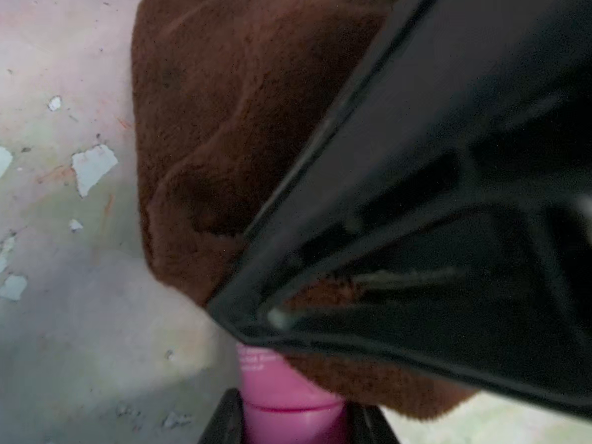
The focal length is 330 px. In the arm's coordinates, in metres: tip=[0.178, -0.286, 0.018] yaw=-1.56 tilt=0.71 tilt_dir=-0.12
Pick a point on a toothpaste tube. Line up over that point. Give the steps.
Toothpaste tube: pixel (292, 431)
Spot straight below the gripper: (297, 390)
Gap right in the image ≈ -0.002 m
Gap up in the image ≈ -0.005 m
Image right, in the arm's axes = (cos(yaw), sin(yaw)) = (cos(-1.56), sin(-1.56)) = (0.011, -1.000)
Image up, in the arm's axes = (-sin(yaw), cos(yaw)) = (1.000, 0.011)
Move = gap right × image right + gap up × image up = -0.002 × (0.011, -1.000) + (-0.005) × (1.000, 0.011) = (-0.005, 0.002) m
Goal = tip + move = (0.178, -0.286) + (-0.005, 0.002) = (0.173, -0.284) m
Distance to move = √((-0.005)² + 0.002²) = 0.005 m
Lined up to begin with (within 0.02 m)? 0.005 < 0.02, so yes
